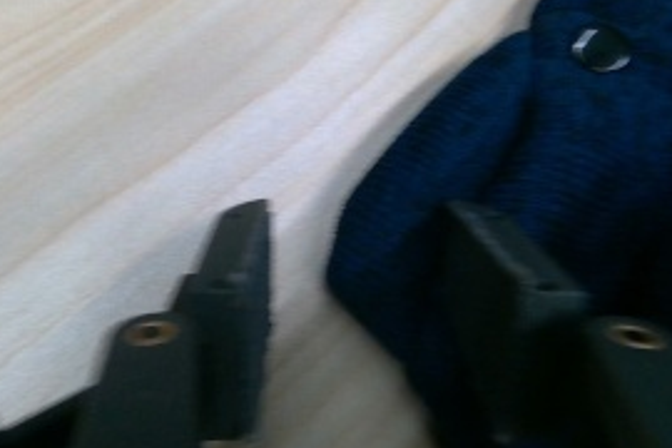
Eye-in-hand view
(1) Jaw opening for the dark button at pixel column 603, row 46, in centimeters?
Solution: 1.2
(2) How far is the dark button at pixel column 603, row 46 from me, looking through this camera, in centimeters?
Solution: 11.2
